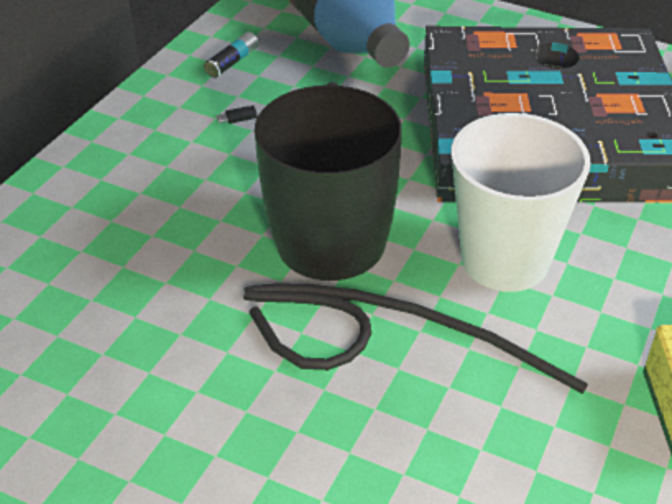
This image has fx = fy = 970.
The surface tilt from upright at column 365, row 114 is 1 degree.
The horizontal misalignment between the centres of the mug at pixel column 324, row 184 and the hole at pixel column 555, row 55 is 9.2 inches.
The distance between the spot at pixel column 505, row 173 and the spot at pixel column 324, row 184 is 5.1 inches.
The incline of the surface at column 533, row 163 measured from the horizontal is 82 degrees.
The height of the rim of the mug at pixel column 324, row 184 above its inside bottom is 3.4 inches.
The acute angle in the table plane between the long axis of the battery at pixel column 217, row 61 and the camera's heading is 35 degrees.
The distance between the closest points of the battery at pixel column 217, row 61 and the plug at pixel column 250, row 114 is 1.8 inches.
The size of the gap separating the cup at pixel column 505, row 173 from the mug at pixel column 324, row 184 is 1.1 inches.
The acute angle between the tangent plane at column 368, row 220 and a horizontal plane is 86 degrees.
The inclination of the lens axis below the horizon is 44 degrees.
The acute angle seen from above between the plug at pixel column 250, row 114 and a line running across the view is 19 degrees.
